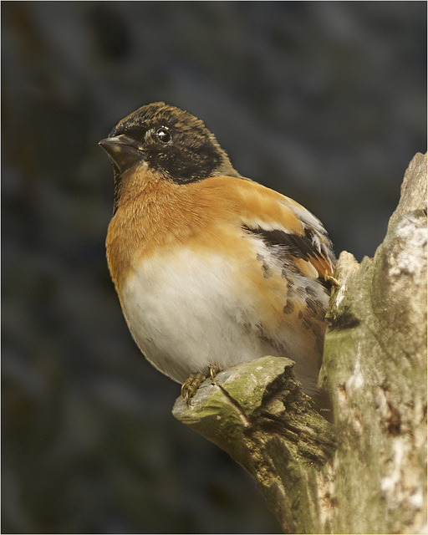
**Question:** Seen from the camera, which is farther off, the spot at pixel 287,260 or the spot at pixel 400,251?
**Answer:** Ranking the spot at pixel 287,260 and the spot at pixel 400,251 by depth, the farther comes out as the spot at pixel 287,260.

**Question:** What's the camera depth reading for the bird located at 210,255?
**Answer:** The camera sees the bird located at 210,255 at a depth of 268 mm.

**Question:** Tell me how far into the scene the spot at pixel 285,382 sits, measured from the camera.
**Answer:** The spot at pixel 285,382 has a depth from the camera of 238 mm.

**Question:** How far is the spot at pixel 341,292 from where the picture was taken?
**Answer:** The distance from the camera to the spot at pixel 341,292 is 246 mm.

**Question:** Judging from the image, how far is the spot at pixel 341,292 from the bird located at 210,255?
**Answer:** The distance separating the spot at pixel 341,292 and the bird located at 210,255 is roughly 44 mm.

